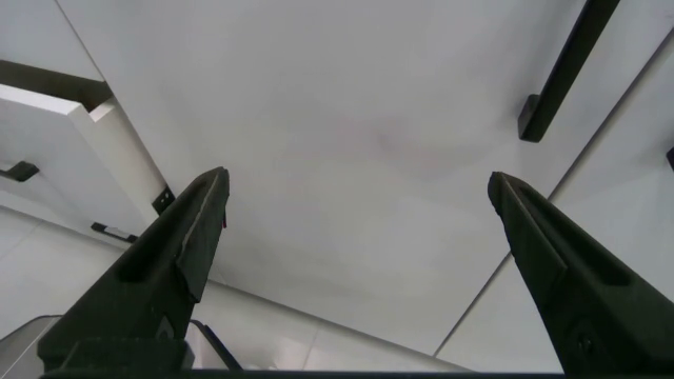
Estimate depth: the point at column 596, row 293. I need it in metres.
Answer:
0.07 m
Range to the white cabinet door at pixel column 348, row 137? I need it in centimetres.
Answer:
29 cm
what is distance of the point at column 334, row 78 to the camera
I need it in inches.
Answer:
10 in
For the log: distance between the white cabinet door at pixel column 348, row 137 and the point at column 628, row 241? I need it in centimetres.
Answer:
24 cm
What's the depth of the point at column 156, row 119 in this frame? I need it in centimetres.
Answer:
37 cm
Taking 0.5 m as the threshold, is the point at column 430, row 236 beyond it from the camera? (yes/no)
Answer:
No
